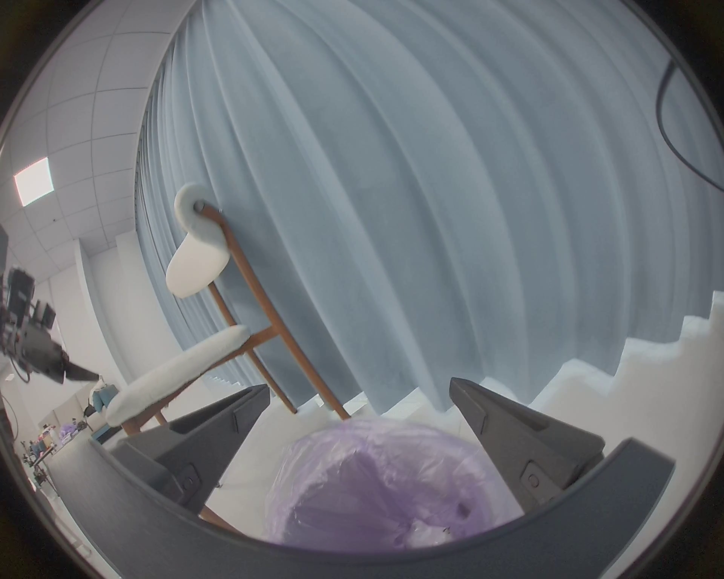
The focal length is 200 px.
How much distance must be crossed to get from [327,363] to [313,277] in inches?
11.13

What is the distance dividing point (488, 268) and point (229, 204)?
2.250 ft

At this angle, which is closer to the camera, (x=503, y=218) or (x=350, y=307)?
(x=503, y=218)

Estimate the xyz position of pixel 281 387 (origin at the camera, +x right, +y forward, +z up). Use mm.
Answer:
(-304, 683, -377)

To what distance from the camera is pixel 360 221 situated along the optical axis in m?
0.33

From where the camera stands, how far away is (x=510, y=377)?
13.54 inches

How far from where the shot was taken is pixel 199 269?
488mm

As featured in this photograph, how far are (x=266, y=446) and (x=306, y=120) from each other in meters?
0.98

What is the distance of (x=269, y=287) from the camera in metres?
0.53

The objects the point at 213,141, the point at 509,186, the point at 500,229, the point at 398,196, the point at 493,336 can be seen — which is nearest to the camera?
the point at 509,186

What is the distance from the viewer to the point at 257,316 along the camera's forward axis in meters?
0.64

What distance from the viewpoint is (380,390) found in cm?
50.5

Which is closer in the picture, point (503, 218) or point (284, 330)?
point (503, 218)

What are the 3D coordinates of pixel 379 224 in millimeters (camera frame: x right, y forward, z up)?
(34, 323, 111)

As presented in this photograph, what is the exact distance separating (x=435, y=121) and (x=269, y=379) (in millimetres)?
876

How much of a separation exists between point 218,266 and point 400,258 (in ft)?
1.64

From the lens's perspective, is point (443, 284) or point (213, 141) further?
point (213, 141)

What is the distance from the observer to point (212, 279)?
53.0 centimetres

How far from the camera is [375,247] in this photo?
1.090 feet

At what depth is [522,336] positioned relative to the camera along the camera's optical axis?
11.13 inches

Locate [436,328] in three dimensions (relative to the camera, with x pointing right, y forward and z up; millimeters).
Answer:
(150, 362, -74)

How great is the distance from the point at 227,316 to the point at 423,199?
0.69 meters

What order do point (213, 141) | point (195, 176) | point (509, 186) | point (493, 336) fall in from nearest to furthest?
1. point (509, 186)
2. point (493, 336)
3. point (213, 141)
4. point (195, 176)
